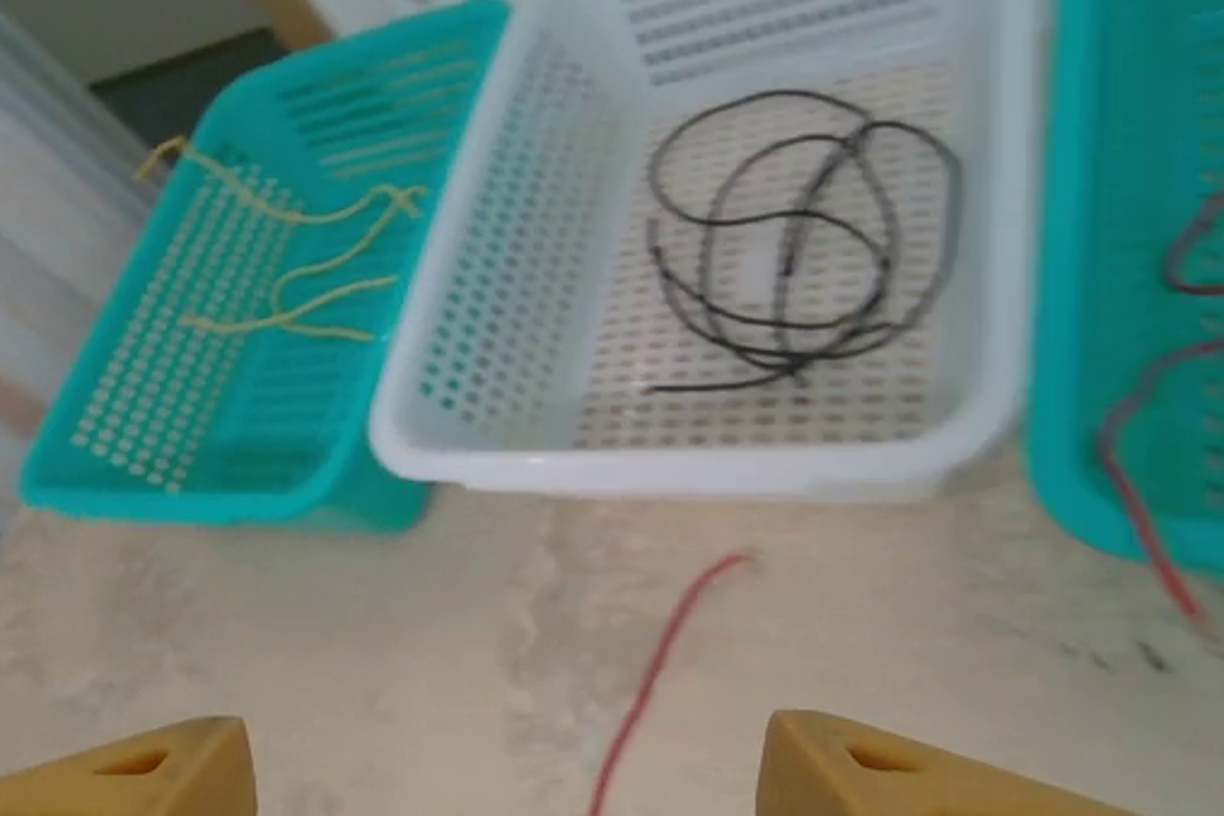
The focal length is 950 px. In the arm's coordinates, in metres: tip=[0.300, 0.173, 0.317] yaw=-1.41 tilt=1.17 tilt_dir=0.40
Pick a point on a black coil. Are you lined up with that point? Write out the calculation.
Black coil: at (790, 252)
Spot straight below the gripper: below the picture
Error right in the picture ≈ 0.007 m
Error up in the picture ≈ 0.325 m
Picture right, in the arm's axes = (cos(yaw), sin(yaw)) = (cos(-1.41), sin(-1.41)) = (0.160, -0.987)
Picture up, in the arm's axes = (-sin(yaw), cos(yaw)) = (0.987, 0.160)
Move = error right × picture right + error up × picture up = 0.007 × (0.160, -0.987) + 0.325 × (0.987, 0.160) = (0.322, 0.045) m
New position = tip + move = (0.300, 0.173) + (0.322, 0.045) = (0.622, 0.218) m
Length of the move = √(0.322² + 0.045²) = 0.325 m
Lined up (within 0.02 m)? 0.325 ≥ 0.02, so no
